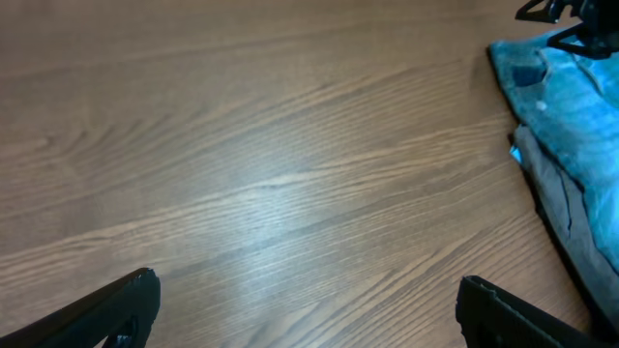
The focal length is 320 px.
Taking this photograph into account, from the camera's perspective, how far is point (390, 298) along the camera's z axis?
402 mm

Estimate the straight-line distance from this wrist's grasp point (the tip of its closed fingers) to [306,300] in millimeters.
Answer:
305

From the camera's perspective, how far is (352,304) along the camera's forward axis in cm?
38.8

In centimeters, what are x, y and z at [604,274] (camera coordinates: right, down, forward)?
(42.9, 14.4, 45.3)

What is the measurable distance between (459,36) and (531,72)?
147 mm

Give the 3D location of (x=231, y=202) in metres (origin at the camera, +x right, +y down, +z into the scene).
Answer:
(-0.097, 0.034, 0.389)

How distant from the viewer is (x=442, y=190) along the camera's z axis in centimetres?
46.9

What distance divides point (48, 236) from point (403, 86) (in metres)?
0.512

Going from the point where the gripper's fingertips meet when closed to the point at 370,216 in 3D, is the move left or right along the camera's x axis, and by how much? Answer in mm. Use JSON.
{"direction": "right", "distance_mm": 83}

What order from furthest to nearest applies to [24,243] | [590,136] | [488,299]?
[590,136] → [24,243] → [488,299]

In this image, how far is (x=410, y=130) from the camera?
1.599ft

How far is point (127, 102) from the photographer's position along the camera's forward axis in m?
0.394

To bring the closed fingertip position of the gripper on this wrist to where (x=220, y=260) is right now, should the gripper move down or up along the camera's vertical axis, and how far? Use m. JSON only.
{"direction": "down", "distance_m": 0.066}

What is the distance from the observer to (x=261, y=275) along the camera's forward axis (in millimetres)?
373

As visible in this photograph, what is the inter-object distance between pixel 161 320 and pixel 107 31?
0.374 meters

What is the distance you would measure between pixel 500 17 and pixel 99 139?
734mm

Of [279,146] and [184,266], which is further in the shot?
[279,146]

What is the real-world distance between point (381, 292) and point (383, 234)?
74 mm

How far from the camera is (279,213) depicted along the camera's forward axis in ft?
1.311

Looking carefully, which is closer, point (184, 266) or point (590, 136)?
point (184, 266)

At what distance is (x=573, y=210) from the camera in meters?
0.479

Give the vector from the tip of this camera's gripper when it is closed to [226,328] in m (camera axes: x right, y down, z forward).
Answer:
(-0.092, 0.137, 0.252)

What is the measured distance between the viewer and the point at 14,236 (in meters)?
0.324

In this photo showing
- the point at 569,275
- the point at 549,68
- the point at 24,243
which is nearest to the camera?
the point at 24,243

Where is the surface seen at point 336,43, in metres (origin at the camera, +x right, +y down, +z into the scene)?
(0.041, -0.210, 0.502)

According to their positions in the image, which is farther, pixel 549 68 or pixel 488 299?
pixel 549 68

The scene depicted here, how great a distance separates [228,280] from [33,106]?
0.308 metres
